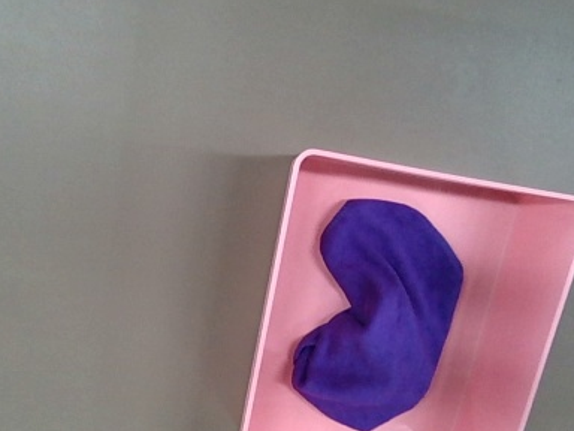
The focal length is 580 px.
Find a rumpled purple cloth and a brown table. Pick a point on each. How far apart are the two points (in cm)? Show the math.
Rumpled purple cloth: pixel (378, 312), depth ≈ 53.6 cm
Brown table: pixel (3, 166), depth ≈ 54.3 cm
Gap in the image plane ≈ 37.6 cm
Depth gap = 54.3 - 53.6 = 0.7 cm
Straight-line distance = sqrt(gap in the image plane^2 + depth gap^2) = sqrt(37.6^2 + 0.7^2) = 37.6 cm
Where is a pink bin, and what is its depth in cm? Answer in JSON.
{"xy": [504, 392], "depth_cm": 53.2}
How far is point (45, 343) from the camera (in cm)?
58.5
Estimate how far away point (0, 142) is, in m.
0.538
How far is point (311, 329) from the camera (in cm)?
58.3
